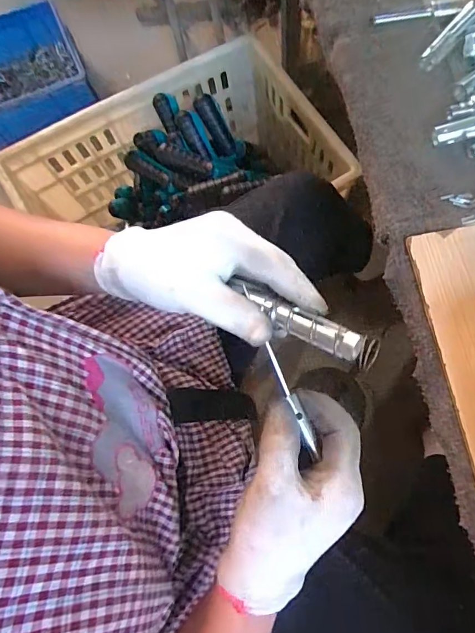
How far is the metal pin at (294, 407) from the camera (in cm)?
28.4
